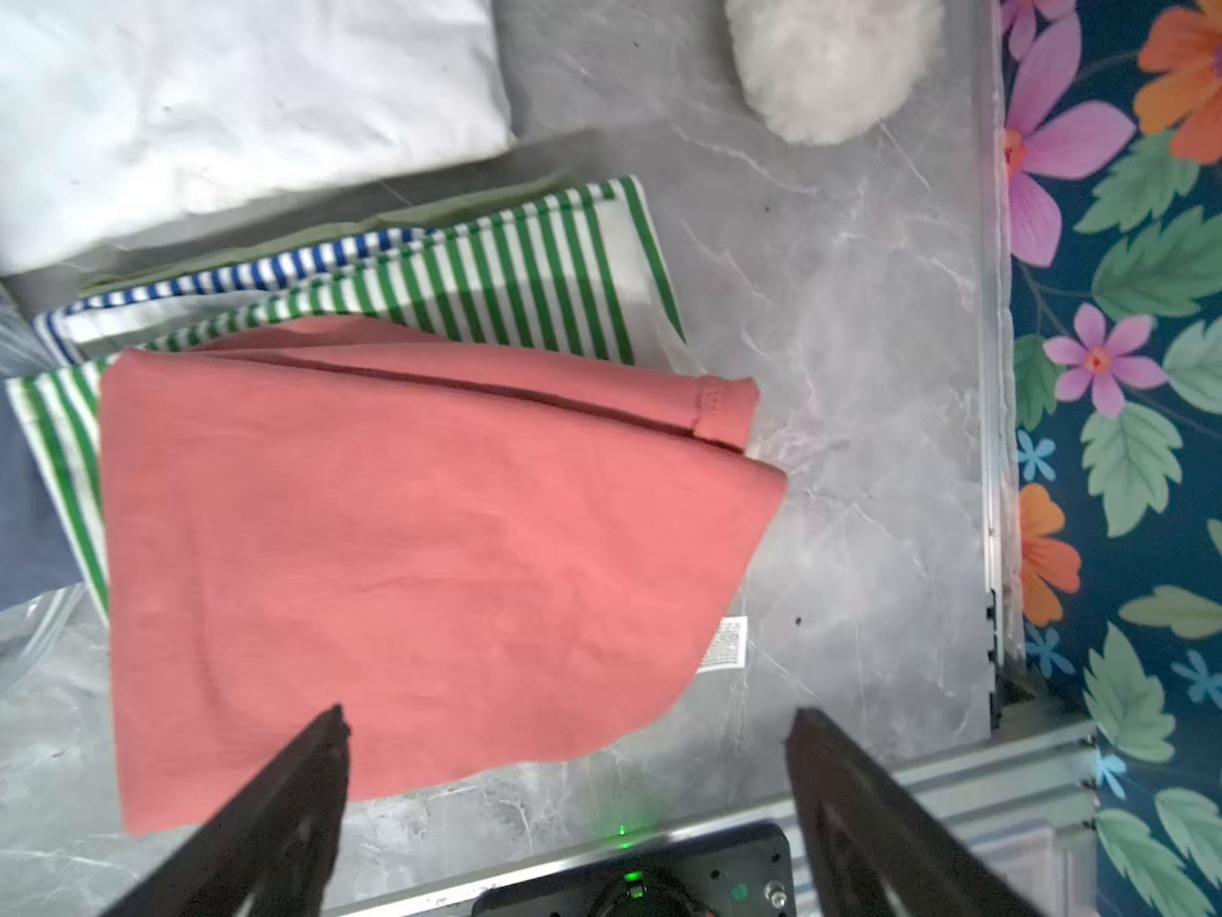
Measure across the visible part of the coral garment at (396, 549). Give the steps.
Real size: about 24.9 cm
Edge pixels: (112, 593), (784, 490)
Size in pixels = sqrt((784 - 112)^2 + (593 - 490)^2) = 680 px
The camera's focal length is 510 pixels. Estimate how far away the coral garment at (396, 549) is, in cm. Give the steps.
Depth = focal length * real size / size in pixels = 510 * 24.9 / 680 = 18.7 cm
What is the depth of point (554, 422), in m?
0.18
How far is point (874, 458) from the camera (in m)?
0.30
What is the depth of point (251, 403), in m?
0.18
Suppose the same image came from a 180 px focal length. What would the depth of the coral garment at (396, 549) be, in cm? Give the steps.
Depth = focal length * real size / size in pixels = 180 * 24.9 / 680 = 6.6 cm
